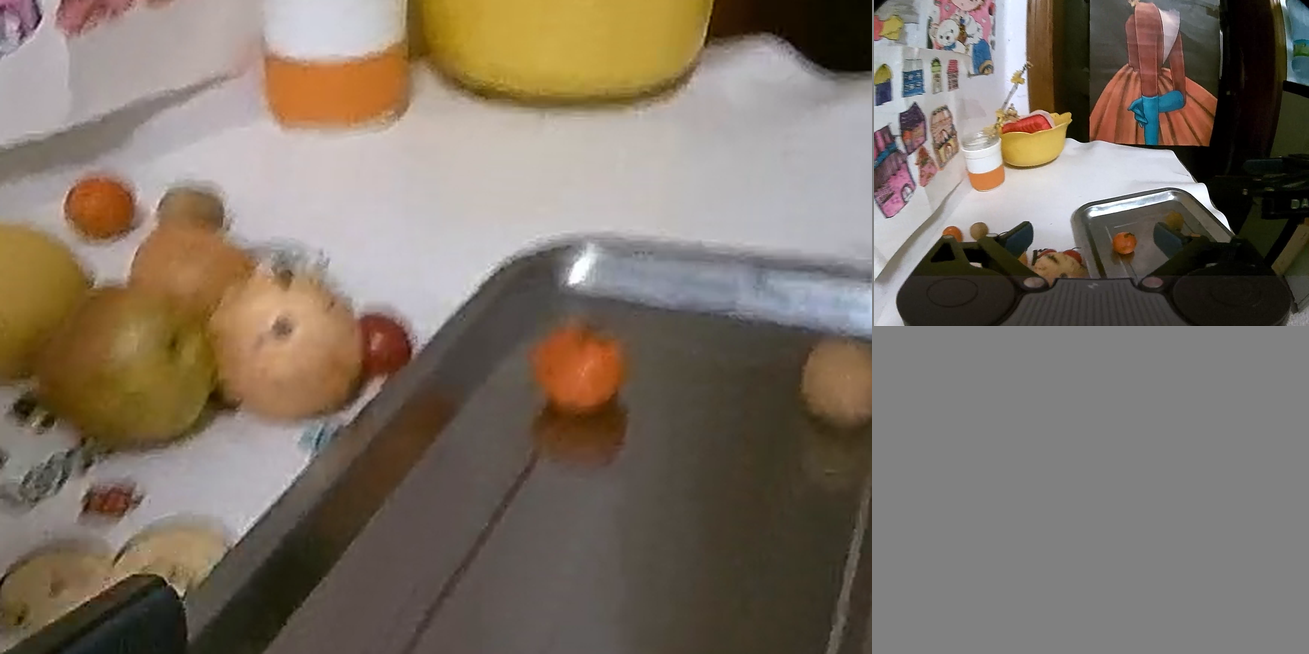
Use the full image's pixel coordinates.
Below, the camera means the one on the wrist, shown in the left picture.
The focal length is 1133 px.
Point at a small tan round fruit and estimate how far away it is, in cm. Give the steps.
Location: (844, 384)
Opposite edges: (838, 432), (852, 340)
Size in the image = √((852 - 838)² + (432 - 340)²) = 93 px
Physical size ≈ 3.0 cm
Depth = focal length · physical size / size in the image = 1133 · 3.0 / 93 = 36.5 cm
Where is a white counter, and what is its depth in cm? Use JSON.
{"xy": [836, 181], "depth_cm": 55.4}
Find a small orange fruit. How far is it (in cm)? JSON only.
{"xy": [578, 365], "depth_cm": 35.9}
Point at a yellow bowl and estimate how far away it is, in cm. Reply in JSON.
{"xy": [565, 15], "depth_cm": 58.3}
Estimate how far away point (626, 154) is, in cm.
57.7
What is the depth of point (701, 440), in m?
0.353
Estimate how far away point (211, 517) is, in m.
0.317
